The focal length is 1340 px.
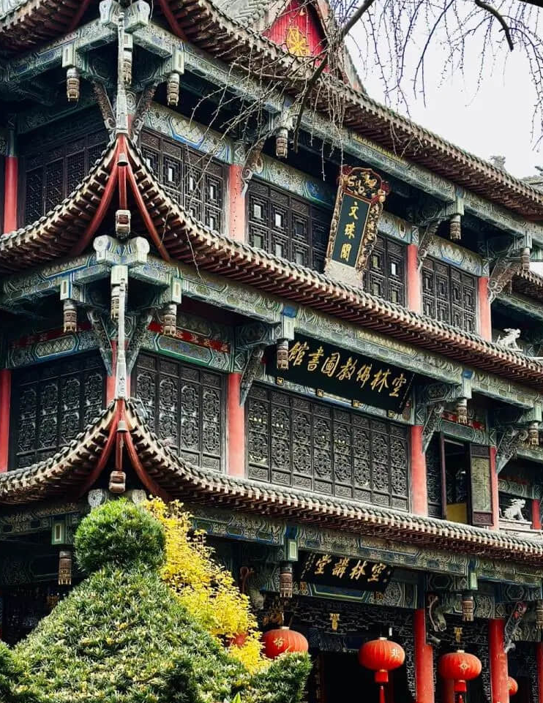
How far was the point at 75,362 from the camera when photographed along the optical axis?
18.4m

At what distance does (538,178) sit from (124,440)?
13.3 meters

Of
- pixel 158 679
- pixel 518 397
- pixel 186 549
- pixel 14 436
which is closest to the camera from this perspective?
pixel 158 679

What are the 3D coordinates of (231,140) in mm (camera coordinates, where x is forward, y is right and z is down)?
(20264, -599, -3163)

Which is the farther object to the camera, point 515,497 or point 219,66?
point 515,497

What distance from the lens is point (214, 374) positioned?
63.6ft

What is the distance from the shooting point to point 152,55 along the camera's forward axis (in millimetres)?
18536

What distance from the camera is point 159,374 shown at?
18479 mm

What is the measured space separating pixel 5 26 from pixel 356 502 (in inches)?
342

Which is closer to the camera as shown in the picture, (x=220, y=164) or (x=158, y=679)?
(x=158, y=679)

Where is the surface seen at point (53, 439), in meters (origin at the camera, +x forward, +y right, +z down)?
(18.22, -2.96, 1.19)

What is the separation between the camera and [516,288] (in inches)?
1124

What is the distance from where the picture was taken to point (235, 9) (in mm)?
22049

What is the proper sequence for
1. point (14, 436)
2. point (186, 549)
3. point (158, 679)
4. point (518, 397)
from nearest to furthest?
point (158, 679) → point (186, 549) → point (14, 436) → point (518, 397)

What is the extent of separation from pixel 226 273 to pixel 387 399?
5.17 m

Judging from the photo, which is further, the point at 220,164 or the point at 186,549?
the point at 220,164

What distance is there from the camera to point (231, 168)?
20.1 meters

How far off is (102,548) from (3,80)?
1160 centimetres

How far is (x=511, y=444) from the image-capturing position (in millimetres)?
25581

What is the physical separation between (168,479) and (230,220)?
201 inches

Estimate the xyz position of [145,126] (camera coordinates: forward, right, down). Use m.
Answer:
(19.09, -1.78, -3.18)

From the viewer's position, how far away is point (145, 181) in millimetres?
16231

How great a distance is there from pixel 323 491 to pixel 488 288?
6.88m
